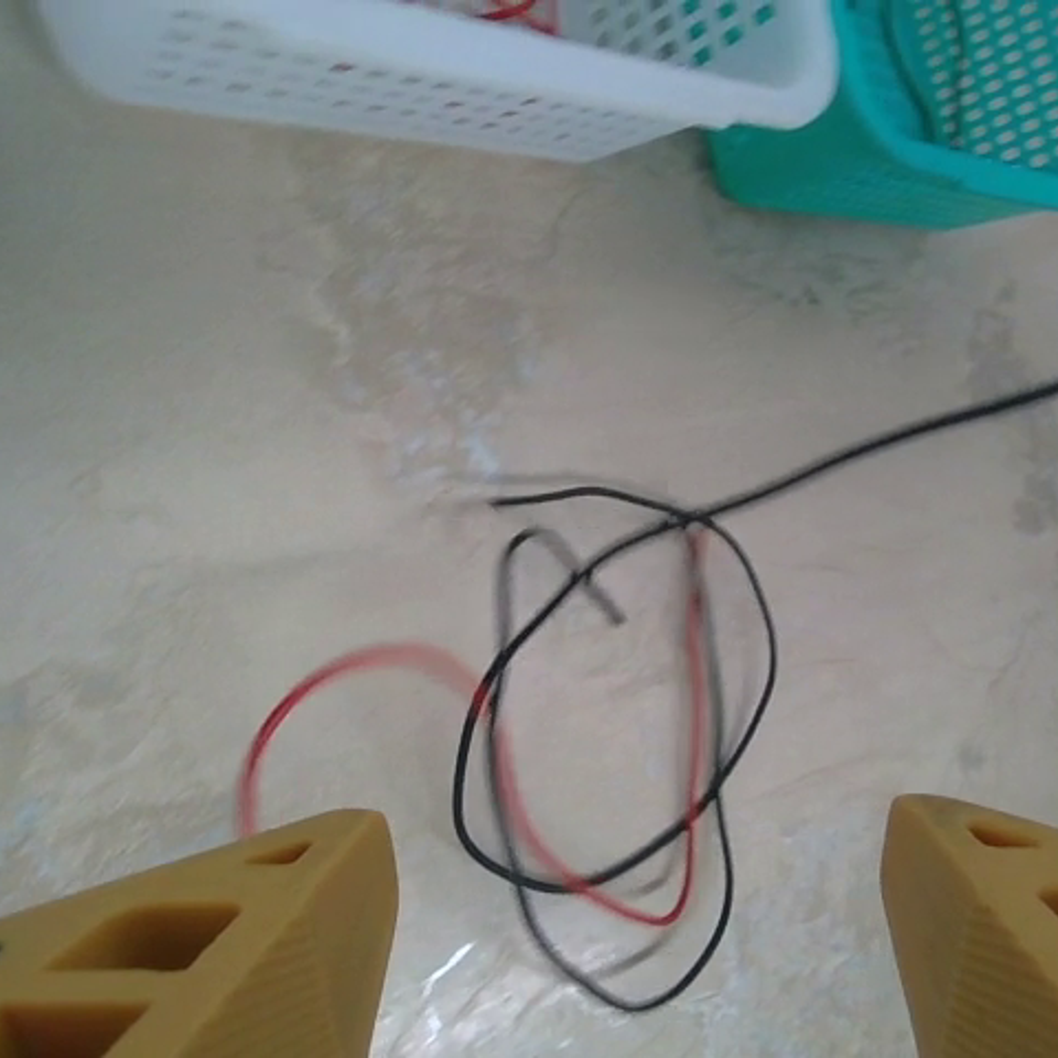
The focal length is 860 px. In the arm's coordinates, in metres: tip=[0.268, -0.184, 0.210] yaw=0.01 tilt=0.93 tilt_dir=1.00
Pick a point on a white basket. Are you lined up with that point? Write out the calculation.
White basket: pixel (635, 71)
Where the gripper would land, going straight down: (224, 789)
Offset right in the image ≈ 0.059 m
Offset up in the image ≈ 0.197 m
Image right, in the arm's axes = (cos(yaw), sin(yaw)) = (cos(0.01), sin(0.01)) = (1.000, 0.010)
Image up, in the arm's axes = (-sin(yaw), cos(yaw)) = (-0.010, 1.000)
Move = offset right × image right + offset up × image up = 0.059 × (1.000, 0.010) + 0.197 × (-0.010, 1.000) = (0.057, 0.198) m
Goal = tip + move = (0.268, -0.184) + (0.057, 0.198) = (0.325, 0.014) m
Length of the move = √(0.057² + 0.198²) = 0.206 m
Lined up (within 0.02 m)? 0.206 ≥ 0.02, so no
